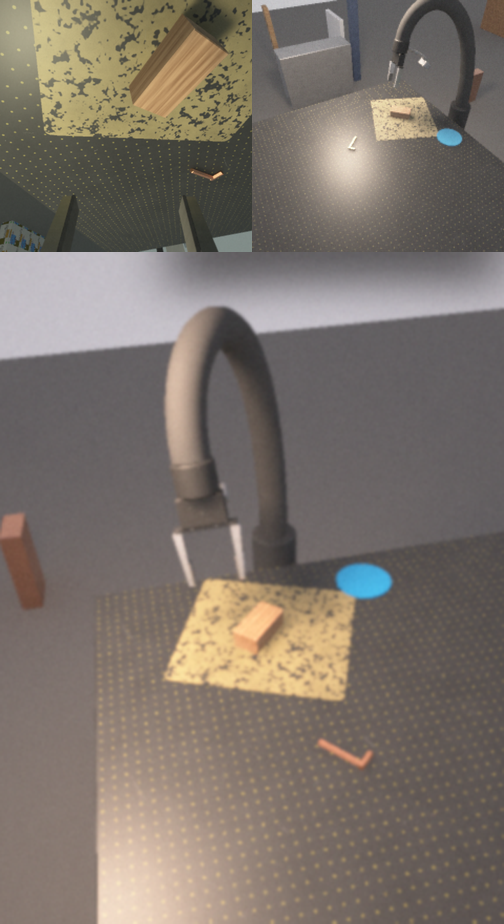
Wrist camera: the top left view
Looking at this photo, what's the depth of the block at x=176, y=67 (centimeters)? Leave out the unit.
18.2
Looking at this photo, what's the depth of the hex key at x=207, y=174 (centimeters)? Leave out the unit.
40.2
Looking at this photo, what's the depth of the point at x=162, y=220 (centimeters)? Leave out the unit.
58.4
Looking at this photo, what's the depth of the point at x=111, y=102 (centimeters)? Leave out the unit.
24.4
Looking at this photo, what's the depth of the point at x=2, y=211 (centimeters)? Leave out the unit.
212.4
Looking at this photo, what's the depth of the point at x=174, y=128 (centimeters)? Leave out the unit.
29.3
